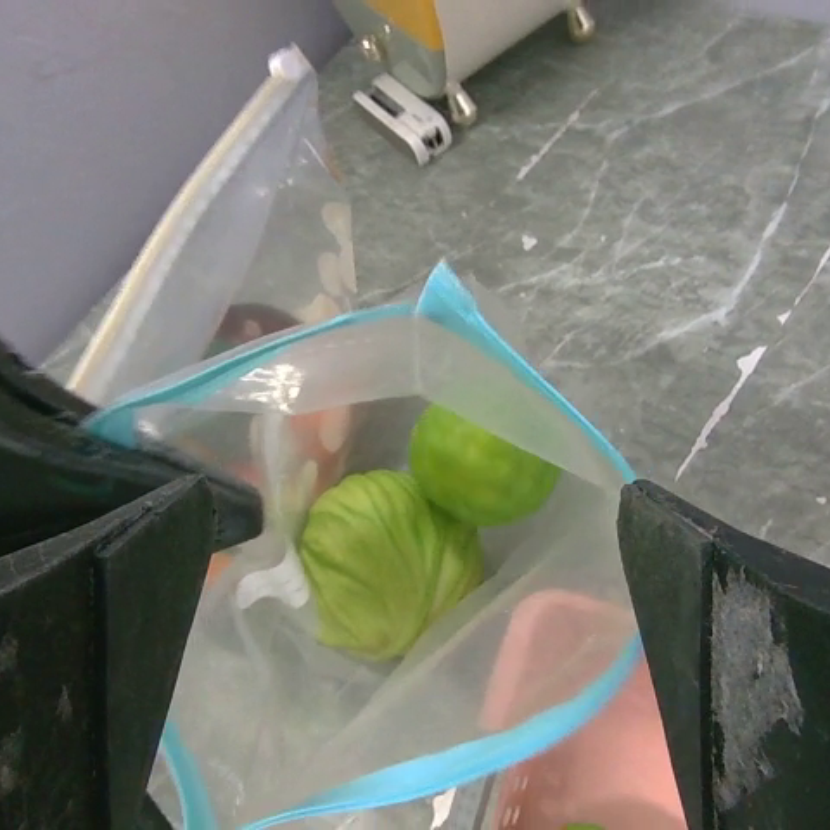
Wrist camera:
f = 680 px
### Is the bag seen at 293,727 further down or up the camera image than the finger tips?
In the camera image, the bag seen at 293,727 appears further down.

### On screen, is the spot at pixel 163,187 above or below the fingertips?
In the frame, the spot at pixel 163,187 is above the fingertips.

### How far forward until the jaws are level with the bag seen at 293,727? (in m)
It's 0.024 m.

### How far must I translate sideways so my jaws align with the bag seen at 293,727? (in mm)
For the bag seen at 293,727: 83 mm to the left.

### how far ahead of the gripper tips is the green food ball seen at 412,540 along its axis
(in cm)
It's 7.2 cm.

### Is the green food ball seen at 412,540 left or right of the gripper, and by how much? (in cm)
1.1 cm to the left, approximately.

